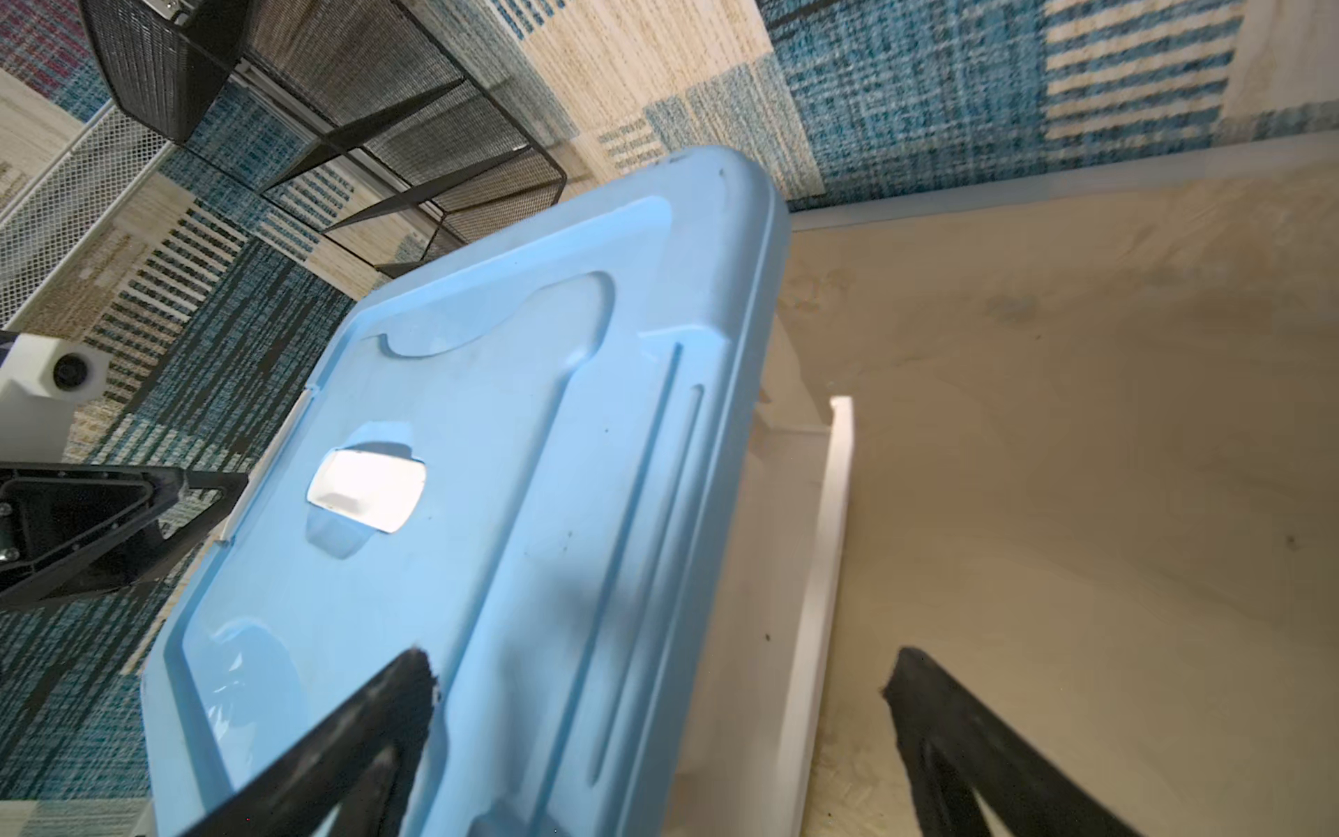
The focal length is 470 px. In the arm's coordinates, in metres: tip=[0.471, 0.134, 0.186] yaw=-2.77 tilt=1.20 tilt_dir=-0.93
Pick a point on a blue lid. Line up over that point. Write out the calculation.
Blue lid: at (551, 367)
Where the gripper would land: (657, 681)
Offset right in the image ~ -0.030 m
Offset up in the image ~ 0.085 m
Image right, in the arm's axes = (cos(yaw), sin(yaw)) = (cos(-2.77), sin(-2.77)) = (-0.932, -0.363)
Image up, in the arm's axes = (-sin(yaw), cos(yaw)) = (0.363, -0.932)
Move = offset right * image right + offset up * image up = -0.030 * (-0.932, -0.363) + 0.085 * (0.363, -0.932) = (0.059, -0.068) m
New position = tip + move = (0.471, 0.134) + (0.059, -0.068) = (0.530, 0.066) m
Distance to move = sqrt(0.059**2 + (-0.068)**2) = 0.090 m
Lined up already (within 0.02 m)? 0.090 >= 0.02, so no
